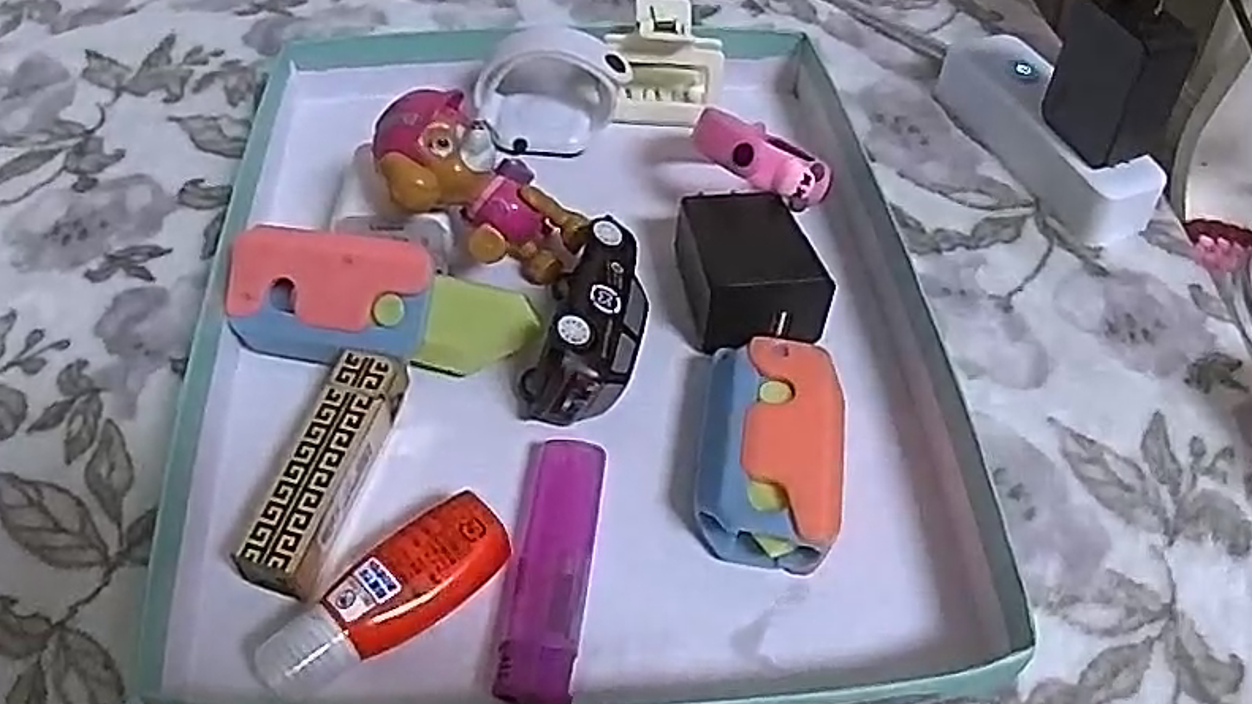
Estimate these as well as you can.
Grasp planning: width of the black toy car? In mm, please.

30 millimeters

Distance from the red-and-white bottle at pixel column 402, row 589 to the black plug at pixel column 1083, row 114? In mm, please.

321 millimeters

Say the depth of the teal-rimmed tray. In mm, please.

293 millimeters

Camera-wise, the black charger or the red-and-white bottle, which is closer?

the red-and-white bottle

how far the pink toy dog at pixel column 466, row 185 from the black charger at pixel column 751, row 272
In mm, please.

94 millimeters

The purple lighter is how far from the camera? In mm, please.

260 millimeters

